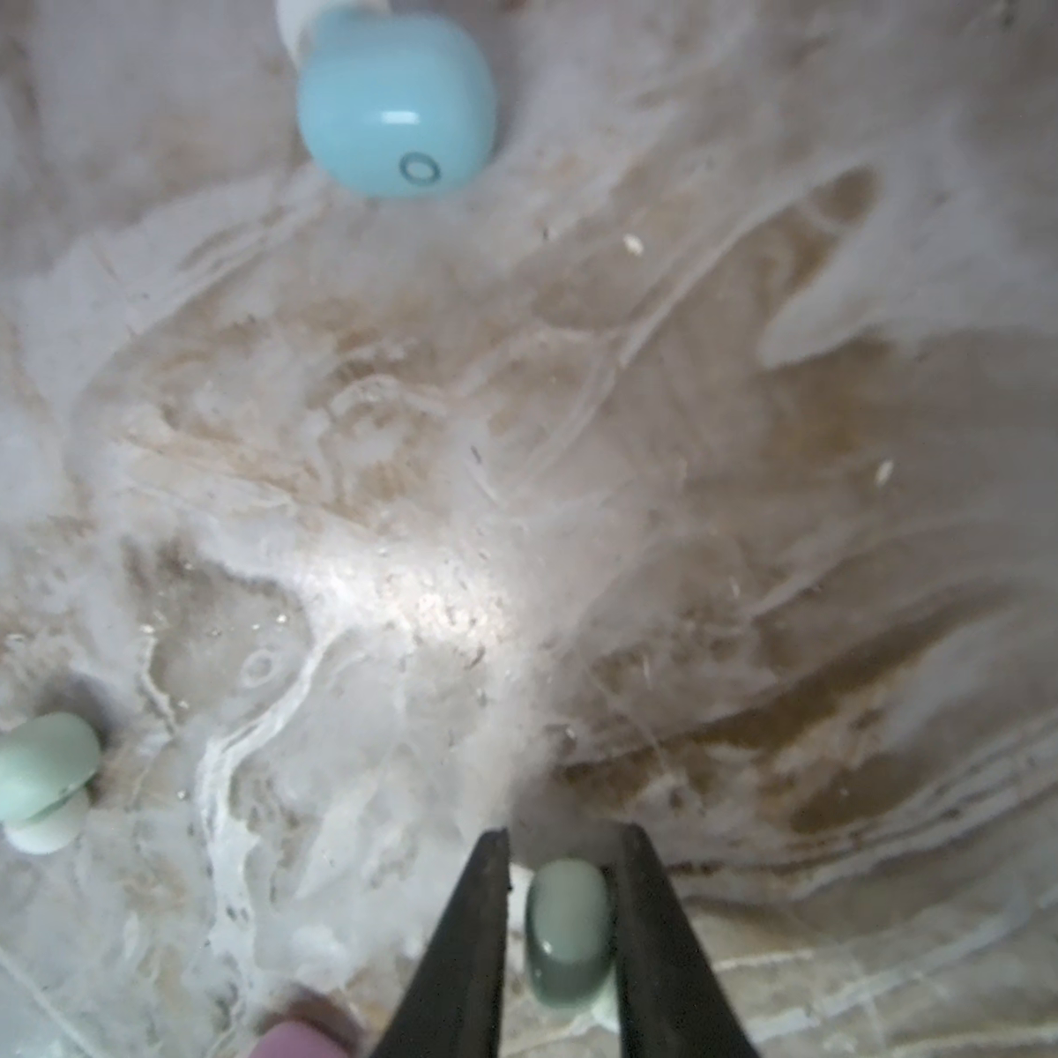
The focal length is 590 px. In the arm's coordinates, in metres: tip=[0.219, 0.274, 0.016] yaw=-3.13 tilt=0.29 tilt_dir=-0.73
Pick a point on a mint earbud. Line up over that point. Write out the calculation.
Mint earbud: at (567, 926)
Where the gripper would land: (567, 862)
Offset right in the image ~ 0.002 m
Offset up in the image ~ -0.002 m
Image right, in the arm's axes = (cos(yaw), sin(yaw)) = (cos(-3.13), sin(-3.13)) = (-1.000, -0.012)
Image up, in the arm's axes = (-sin(yaw), cos(yaw)) = (0.012, -1.000)
Move = offset right * image right + offset up * image up = 0.002 * (-1.000, -0.012) + (-0.002) * (0.012, -1.000) = (-0.002, 0.002) m
New position = tip + move = (0.219, 0.274) + (-0.002, 0.002) = (0.217, 0.276) m
Distance to move = sqrt((-0.002)**2 + 0.002**2) = 0.003 m
Already lined up (within 0.02 m)? 0.003 < 0.02, so yes
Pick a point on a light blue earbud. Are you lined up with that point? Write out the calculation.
Light blue earbud: at (399, 97)
Where the gripper would land: (567, 862)
Offset right in the image ~ -0.015 m
Offset up in the image ~ 0.097 m
Image right, in the arm's axes = (cos(yaw), sin(yaw)) = (cos(-3.13), sin(-3.13)) = (-1.000, -0.012)
Image up, in the arm's axes = (-sin(yaw), cos(yaw)) = (0.012, -1.000)
Move = offset right * image right + offset up * image up = -0.015 * (-1.000, -0.012) + 0.097 * (0.012, -1.000) = (0.016, -0.097) m
New position = tip + move = (0.219, 0.274) + (0.016, -0.097) = (0.235, 0.177) m
Distance to move = sqrt(0.016**2 + (-0.097)**2) = 0.098 m
Lined up (within 0.02 m)? 0.098 >= 0.02, so no
